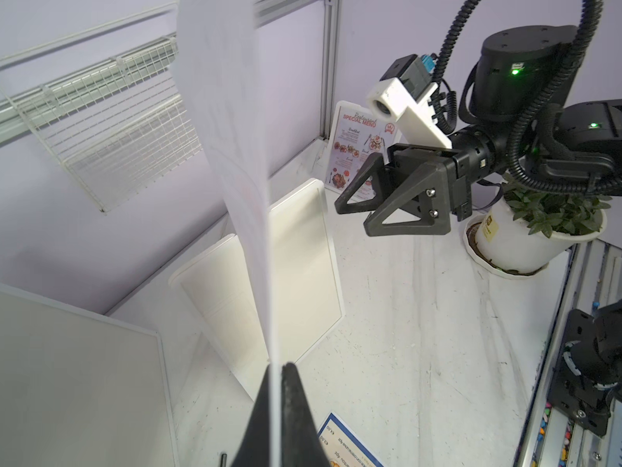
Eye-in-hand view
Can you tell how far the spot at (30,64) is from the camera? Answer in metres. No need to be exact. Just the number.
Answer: 0.29
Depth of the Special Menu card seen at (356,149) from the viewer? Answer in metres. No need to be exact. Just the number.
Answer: 0.67
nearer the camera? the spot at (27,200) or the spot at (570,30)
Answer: spot at (570,30)
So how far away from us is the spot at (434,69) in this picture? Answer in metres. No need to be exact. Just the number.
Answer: 0.25
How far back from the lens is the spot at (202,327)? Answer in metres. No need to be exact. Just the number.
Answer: 0.32
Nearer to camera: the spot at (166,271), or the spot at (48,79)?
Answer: spot at (48,79)
